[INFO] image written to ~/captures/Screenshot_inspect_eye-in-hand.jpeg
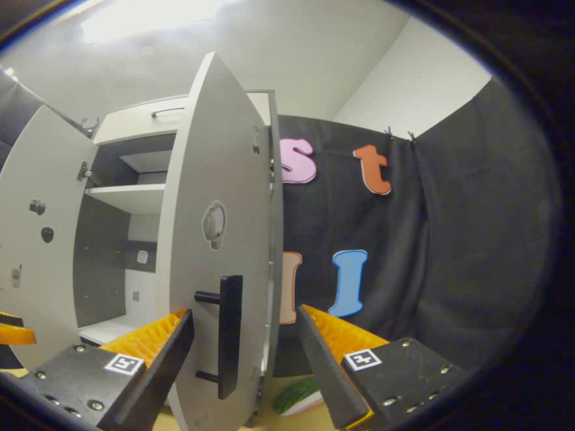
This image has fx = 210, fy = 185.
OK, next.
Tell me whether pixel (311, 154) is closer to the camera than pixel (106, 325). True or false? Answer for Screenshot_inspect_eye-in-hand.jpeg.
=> false
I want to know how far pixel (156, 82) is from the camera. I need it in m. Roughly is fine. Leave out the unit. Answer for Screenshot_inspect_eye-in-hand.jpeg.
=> 1.27
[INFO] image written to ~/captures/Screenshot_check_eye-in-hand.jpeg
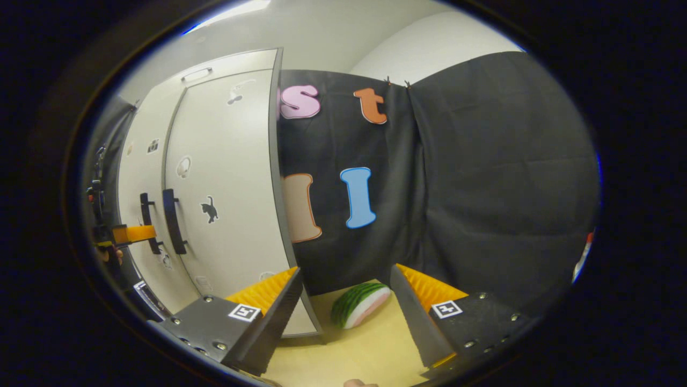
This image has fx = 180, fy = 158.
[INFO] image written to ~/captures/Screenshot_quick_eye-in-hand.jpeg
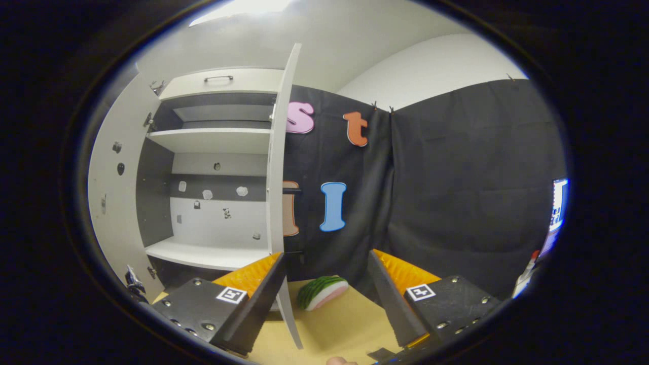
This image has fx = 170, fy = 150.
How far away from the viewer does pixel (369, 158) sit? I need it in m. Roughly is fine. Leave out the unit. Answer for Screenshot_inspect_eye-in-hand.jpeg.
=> 0.90
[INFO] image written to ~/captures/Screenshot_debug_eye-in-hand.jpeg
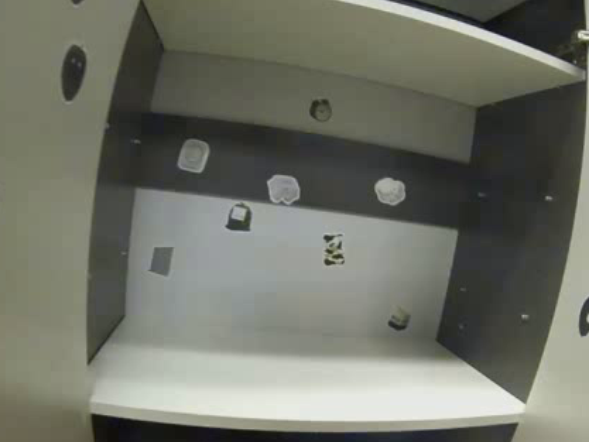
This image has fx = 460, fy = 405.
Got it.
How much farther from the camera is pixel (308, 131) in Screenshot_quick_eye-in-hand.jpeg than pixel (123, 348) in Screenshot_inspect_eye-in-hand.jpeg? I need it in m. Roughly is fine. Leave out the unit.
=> 0.79
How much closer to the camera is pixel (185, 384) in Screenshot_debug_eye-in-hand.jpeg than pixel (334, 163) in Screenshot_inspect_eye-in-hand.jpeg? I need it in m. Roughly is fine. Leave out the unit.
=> 0.48
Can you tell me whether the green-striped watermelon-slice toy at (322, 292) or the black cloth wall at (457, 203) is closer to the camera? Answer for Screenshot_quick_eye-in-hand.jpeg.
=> black cloth wall
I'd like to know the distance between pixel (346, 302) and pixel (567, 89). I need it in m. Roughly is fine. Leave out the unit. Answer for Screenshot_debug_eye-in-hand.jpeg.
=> 0.45
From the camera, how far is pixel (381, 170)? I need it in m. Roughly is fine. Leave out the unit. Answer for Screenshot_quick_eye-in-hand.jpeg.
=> 0.99
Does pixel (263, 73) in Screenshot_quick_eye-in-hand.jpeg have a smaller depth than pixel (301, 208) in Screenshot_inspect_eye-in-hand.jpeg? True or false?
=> true
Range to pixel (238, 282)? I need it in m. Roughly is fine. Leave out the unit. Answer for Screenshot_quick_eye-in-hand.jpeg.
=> 0.08
